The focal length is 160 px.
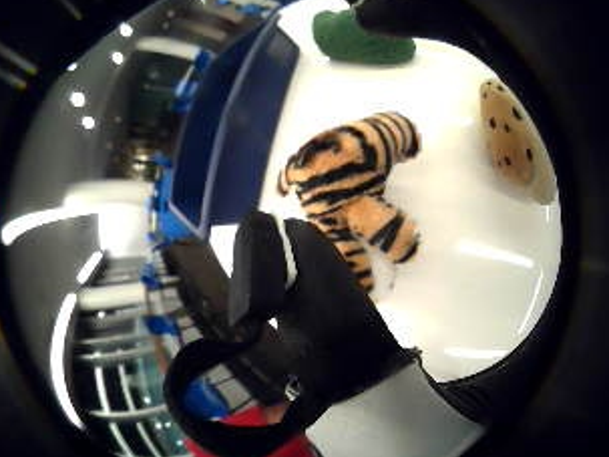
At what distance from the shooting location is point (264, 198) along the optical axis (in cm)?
23.8

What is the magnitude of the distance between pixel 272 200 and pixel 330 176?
154 millimetres

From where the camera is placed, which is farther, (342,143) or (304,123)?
(304,123)

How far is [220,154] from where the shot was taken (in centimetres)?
14.3

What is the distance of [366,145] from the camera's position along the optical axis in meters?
0.082

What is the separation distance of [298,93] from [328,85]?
0.051m

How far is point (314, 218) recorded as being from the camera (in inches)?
4.46

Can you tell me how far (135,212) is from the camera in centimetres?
254.0

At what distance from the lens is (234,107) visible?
137mm

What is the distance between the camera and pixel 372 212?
87 mm

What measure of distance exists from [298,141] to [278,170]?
51 mm

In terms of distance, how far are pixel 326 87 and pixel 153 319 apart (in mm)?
2177

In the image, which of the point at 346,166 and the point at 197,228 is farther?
the point at 197,228

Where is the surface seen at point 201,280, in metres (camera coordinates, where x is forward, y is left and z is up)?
(1.848, 1.419, -0.787)

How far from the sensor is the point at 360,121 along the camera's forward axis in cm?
8.6

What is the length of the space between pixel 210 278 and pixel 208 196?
2008mm

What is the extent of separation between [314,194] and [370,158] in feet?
0.135

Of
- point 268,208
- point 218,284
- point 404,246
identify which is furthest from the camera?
point 218,284

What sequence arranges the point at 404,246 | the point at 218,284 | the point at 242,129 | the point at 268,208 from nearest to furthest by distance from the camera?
the point at 404,246, the point at 242,129, the point at 268,208, the point at 218,284

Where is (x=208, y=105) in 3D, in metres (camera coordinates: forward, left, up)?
(0.256, 0.212, 0.299)

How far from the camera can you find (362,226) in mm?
90

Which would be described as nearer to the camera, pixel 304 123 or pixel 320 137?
pixel 320 137

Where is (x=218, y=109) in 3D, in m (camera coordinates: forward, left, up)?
(0.277, 0.195, 0.296)
